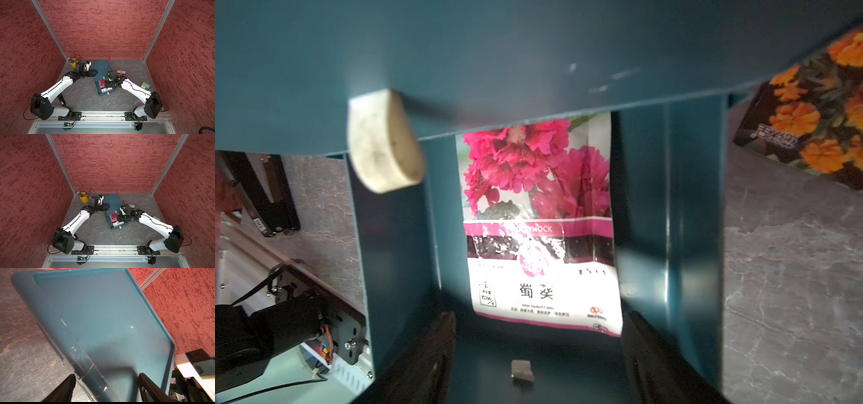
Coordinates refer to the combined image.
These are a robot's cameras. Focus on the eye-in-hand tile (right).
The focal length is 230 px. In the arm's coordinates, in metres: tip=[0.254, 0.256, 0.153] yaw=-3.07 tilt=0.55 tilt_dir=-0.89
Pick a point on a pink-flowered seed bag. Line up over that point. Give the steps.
Pink-flowered seed bag: pixel (541, 228)
Where the gripper would land: (565, 278)
Gap right in the picture ≈ -0.016 m
Gap up in the picture ≈ 0.031 m
Picture right, in the arm's axes = (cos(yaw), sin(yaw)) = (cos(-3.07), sin(-3.07)) = (-0.997, -0.072)
Picture up, in the arm's axes = (-sin(yaw), cos(yaw)) = (0.072, -0.997)
Move = gap right * picture right + gap up * picture up = -0.016 * (-0.997, -0.072) + 0.031 * (0.072, -0.997) = (0.018, -0.030) m
New position = tip + move = (0.254, 0.256) + (0.018, -0.030) = (0.272, 0.226) m
Length of the move = sqrt(0.018^2 + (-0.030)^2) = 0.035 m
Lined up already (within 0.02 m)? 0.035 >= 0.02, so no
